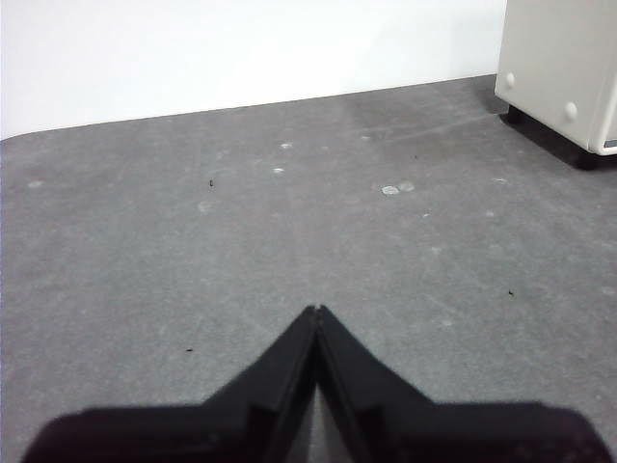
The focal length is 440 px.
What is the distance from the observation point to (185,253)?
0.373 metres

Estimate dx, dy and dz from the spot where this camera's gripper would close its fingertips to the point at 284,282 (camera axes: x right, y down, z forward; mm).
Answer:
(-24, 8, 207)

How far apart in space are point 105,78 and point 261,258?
46.7cm

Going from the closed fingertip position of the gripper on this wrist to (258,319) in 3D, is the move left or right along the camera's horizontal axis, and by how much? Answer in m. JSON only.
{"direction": "left", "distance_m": 0.040}

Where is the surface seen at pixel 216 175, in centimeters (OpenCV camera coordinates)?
(-11.3, -6.5, 49.7)

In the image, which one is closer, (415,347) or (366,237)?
(415,347)

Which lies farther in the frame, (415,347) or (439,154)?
(439,154)

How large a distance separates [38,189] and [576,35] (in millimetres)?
581

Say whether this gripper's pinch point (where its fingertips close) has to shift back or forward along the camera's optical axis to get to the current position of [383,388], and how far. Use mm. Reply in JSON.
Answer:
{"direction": "back", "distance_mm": 40}

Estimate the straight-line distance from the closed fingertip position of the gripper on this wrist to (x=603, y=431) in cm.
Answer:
18.1

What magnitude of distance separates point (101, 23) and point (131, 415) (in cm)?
69.2

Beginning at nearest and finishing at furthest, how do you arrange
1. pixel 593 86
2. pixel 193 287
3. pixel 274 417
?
pixel 274 417 < pixel 193 287 < pixel 593 86

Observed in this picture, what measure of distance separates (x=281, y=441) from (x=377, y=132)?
0.523m

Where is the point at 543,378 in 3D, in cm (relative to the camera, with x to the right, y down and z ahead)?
(12.6, 8.1, 24.4)

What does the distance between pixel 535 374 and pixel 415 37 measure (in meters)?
0.593

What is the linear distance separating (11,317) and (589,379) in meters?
0.381

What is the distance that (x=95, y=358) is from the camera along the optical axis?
0.927 ft

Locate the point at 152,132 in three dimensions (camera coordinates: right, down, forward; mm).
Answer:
(-234, -143, 631)

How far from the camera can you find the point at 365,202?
0.421 meters

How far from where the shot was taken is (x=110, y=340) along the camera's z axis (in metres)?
0.294

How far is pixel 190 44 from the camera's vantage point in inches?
25.36

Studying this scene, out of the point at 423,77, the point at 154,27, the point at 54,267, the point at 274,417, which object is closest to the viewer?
the point at 274,417

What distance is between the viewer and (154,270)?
0.355m

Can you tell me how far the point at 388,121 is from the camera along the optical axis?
59.6 centimetres

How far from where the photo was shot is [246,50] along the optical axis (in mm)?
662

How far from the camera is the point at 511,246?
1.134 feet
